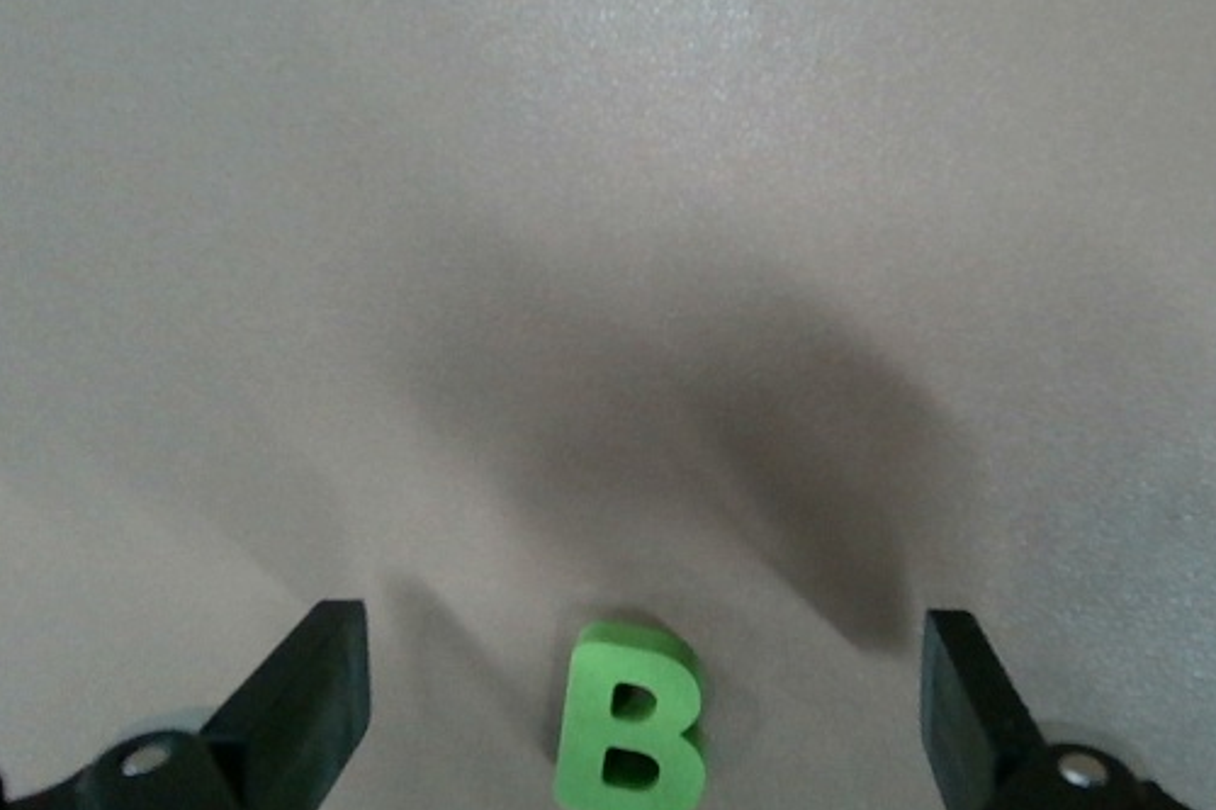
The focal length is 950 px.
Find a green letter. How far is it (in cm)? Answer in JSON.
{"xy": [631, 762], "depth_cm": 16.1}
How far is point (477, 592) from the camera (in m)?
0.162
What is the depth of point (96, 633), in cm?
16.7
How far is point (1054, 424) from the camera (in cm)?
15.2
